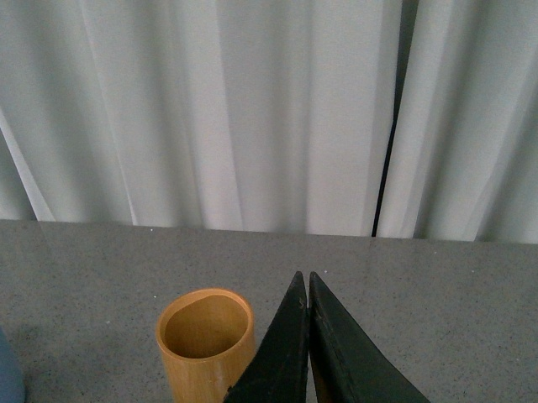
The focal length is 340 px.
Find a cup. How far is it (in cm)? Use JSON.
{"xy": [204, 331], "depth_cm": 33.1}
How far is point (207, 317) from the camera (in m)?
0.325
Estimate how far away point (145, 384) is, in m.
0.373
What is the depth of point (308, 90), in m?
0.512
